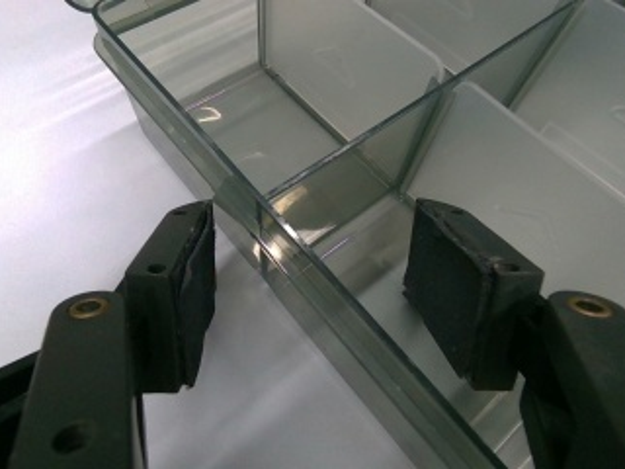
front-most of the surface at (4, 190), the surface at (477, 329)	surface at (477, 329)
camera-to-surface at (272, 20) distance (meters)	0.124
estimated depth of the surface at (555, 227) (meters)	0.087
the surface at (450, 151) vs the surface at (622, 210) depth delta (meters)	0.023
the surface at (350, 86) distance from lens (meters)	0.114
